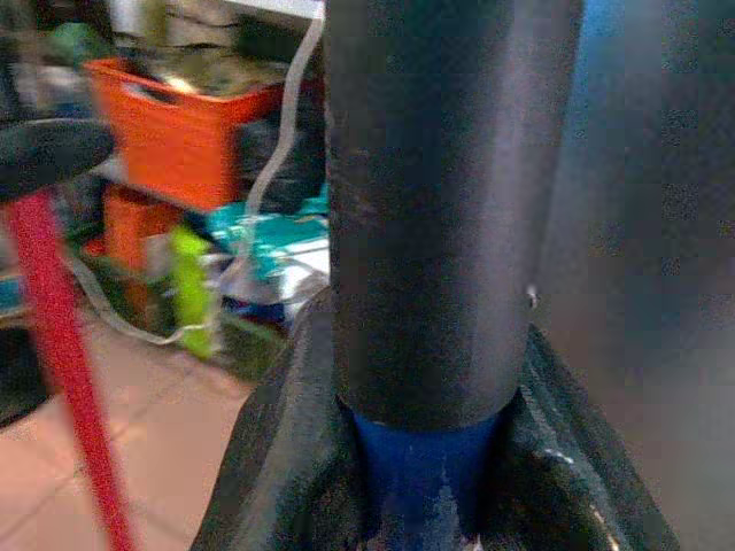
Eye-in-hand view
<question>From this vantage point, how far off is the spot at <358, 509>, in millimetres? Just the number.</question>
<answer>64</answer>
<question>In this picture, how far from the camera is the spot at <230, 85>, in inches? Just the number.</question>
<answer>32.8</answer>
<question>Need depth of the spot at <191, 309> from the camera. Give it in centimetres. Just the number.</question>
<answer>101.5</answer>
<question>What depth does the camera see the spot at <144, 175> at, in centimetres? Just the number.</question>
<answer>86.0</answer>
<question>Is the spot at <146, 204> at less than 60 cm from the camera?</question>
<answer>no</answer>
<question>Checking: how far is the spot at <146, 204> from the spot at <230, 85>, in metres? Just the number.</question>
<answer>0.312</answer>
